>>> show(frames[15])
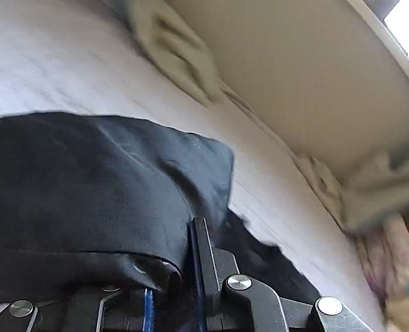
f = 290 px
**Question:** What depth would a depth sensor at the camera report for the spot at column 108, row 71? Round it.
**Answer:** 54 cm

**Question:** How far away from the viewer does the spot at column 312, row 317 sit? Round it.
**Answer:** 7 cm

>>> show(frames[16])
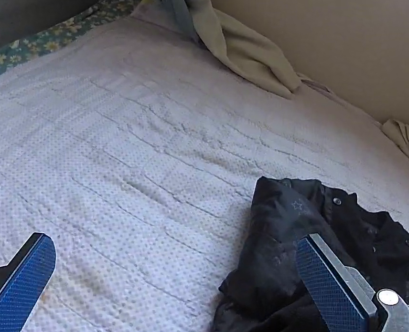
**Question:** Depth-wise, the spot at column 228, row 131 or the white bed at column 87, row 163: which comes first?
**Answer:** The white bed at column 87, row 163

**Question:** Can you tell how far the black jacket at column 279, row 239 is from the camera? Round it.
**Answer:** 33 cm

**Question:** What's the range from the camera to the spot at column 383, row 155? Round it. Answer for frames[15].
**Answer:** 92 cm

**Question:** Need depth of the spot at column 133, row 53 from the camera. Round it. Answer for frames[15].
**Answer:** 65 cm

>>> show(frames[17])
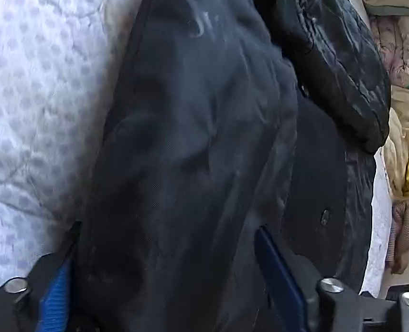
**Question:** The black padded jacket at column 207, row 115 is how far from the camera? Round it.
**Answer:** 10 cm

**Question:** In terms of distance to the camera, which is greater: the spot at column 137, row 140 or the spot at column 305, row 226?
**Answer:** The spot at column 305, row 226

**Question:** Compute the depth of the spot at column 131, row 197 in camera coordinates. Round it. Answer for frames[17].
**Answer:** 8 cm

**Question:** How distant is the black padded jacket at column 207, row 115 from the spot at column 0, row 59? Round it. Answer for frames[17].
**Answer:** 8 cm

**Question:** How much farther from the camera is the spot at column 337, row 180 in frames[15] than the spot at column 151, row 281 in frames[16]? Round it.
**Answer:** 69 cm

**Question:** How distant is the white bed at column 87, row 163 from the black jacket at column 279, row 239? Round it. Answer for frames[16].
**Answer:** 28 cm

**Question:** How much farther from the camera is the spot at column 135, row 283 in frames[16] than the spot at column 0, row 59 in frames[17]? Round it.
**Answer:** 21 cm

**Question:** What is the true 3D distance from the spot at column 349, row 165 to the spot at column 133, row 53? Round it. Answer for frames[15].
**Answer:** 83 cm

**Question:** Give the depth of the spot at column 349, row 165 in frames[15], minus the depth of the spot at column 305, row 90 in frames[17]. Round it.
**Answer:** 76 cm

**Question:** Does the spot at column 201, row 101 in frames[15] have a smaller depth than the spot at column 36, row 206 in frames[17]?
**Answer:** No

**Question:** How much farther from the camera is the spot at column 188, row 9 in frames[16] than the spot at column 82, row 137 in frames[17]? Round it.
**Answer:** 64 cm

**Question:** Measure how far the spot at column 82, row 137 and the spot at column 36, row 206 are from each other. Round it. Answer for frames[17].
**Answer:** 3 cm

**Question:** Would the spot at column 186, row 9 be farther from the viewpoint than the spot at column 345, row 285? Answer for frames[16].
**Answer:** Yes

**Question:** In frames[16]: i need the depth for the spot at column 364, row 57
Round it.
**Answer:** 82 cm

